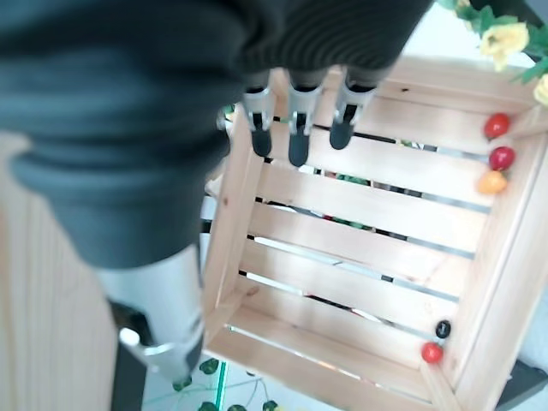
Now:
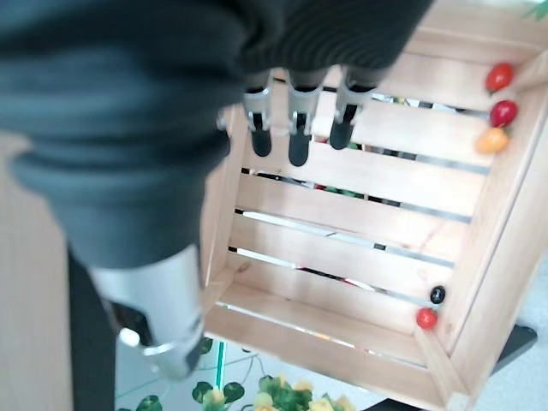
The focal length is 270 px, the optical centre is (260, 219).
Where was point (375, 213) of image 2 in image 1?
[382, 245]
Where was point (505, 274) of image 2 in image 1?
[506, 310]
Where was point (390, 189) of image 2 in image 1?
[396, 223]
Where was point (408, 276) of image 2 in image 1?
[413, 309]
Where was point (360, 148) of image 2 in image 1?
[368, 184]
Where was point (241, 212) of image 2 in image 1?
[252, 238]
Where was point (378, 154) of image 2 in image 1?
[385, 190]
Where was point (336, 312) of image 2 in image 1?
[341, 342]
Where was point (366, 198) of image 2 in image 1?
[374, 230]
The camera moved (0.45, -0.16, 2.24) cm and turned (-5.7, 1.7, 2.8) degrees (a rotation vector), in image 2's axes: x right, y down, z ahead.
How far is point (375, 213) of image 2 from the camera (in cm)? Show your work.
In image 1: (382, 245)
Lens distortion: small
Without the rotation = (382, 245) rotated by (5.7, -1.7, -2.8) degrees = (373, 212)
Shift in x = 373 - 375 = -2 px, too small to triangulate
Depth ≈ 35.5 cm
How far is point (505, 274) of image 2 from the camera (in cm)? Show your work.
In image 1: (506, 310)
Lens distortion: small
Without the rotation = (506, 310) rotated by (5.7, -1.7, -2.8) degrees = (489, 268)
Shift in x = 489 - 505 = -16 px
Pixels from centre = 489 - 260 = 229 px
Depth = (focal length * move right - pixels from centre * move ahead) / shift = (270 * 0.45 - 229 * 2.24) / (-16) = (121.5 - 512.96) / (-16) = -391.46 / (-16) = 24.5 cm
